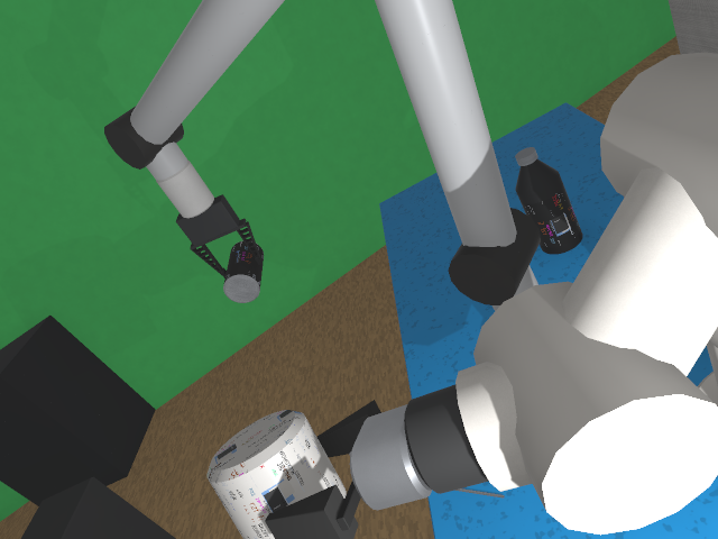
Q: What is the true 3D distance from the can @ [242, 274] to the jar @ [269, 471]?
A: ~58 centimetres
Q: need distance the point at [670, 192] to the bottle @ [546, 203]
A: ~48 centimetres
Q: Does the can @ [242, 274] appear deeper in the image than the point at [242, 475]? Answer yes or no.
A: yes
Q: So how far away from us is the bottle @ [546, 203] in this picture?
A: ~76 centimetres
Q: Note to self: check how much farther the point at [132, 492] is from the camera than the point at [594, 344].
A: ~218 centimetres
Q: If I drew a straight line from the point at [609, 237] to the point at [102, 520], how long would it be?
A: ~156 centimetres
Q: I want to know how far the jar @ [269, 471] is from the camera.
A: ~37 centimetres
Q: Out of the point at [102, 520] and the point at [450, 57], which one is the farther away?
A: the point at [102, 520]
